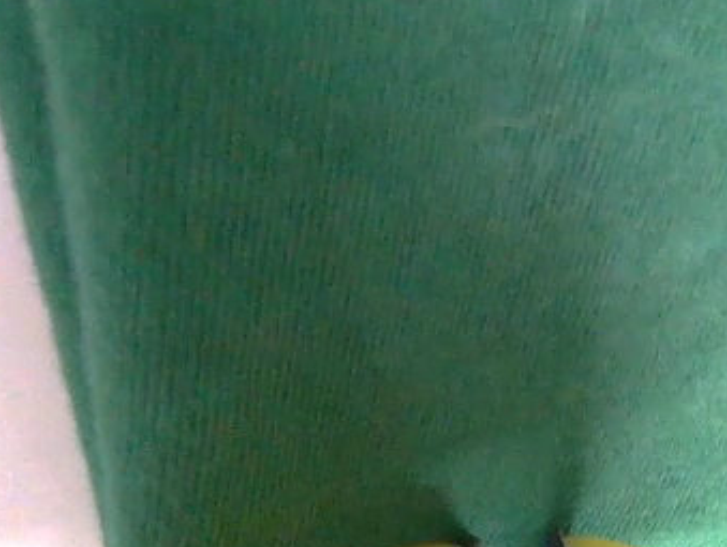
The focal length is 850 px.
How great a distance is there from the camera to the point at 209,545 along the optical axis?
0.085 m

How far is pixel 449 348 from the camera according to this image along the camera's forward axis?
0.271 ft

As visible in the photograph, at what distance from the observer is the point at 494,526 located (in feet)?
0.306

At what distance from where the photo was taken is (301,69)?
0.227 ft

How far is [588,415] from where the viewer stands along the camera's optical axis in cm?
8.8

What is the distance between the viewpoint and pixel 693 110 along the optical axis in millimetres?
75

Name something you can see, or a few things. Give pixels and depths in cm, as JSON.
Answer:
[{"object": "cloth", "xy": [509, 181], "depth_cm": 7.6}]

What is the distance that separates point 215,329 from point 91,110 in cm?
2.1

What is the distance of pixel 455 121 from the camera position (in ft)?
0.240

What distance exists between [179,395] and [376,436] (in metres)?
0.019

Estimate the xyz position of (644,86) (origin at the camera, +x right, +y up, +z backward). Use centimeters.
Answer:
(2.5, 1.7, -7.3)

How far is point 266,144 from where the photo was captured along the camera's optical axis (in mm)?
71

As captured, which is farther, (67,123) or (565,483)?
(565,483)

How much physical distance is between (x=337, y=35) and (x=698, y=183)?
0.123 feet

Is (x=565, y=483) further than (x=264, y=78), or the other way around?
(x=565, y=483)

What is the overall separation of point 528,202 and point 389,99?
1.6 centimetres

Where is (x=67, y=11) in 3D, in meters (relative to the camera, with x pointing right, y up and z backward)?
(-0.021, 0.019, -0.065)
